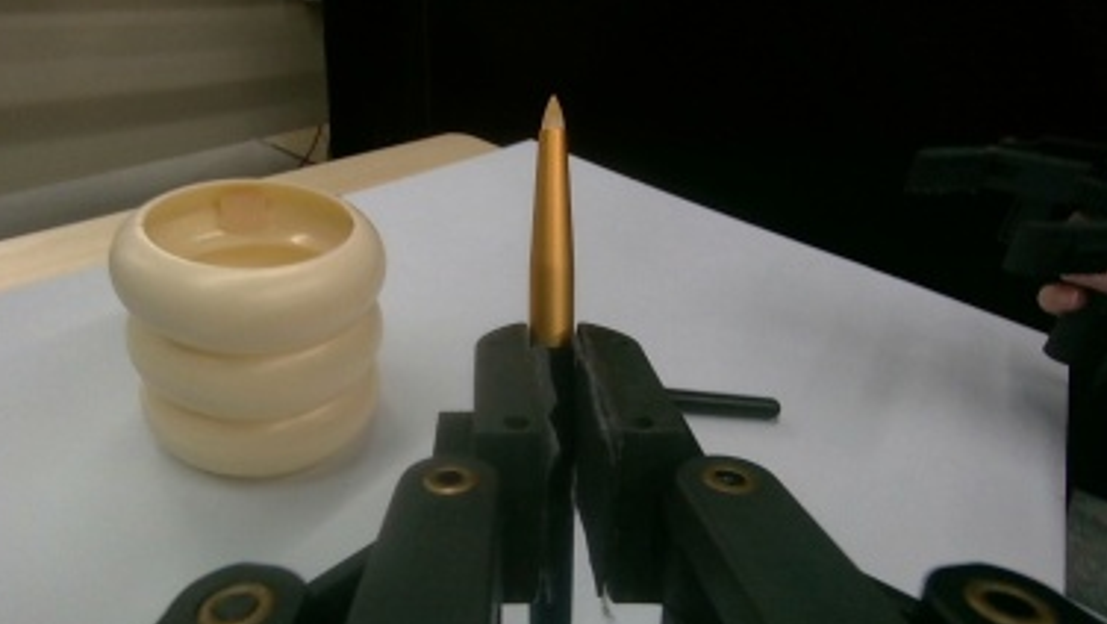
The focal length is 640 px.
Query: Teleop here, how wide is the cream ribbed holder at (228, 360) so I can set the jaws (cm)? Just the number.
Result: 9.5
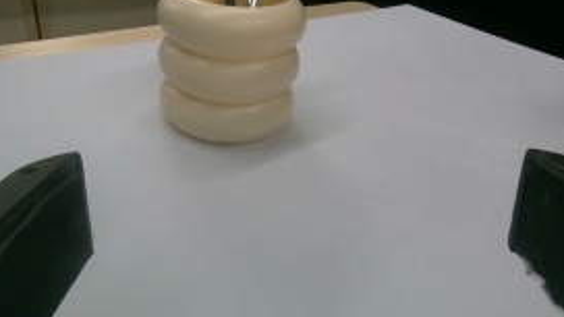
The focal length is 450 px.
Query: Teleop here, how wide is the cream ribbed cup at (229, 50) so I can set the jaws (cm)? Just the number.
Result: 9.4
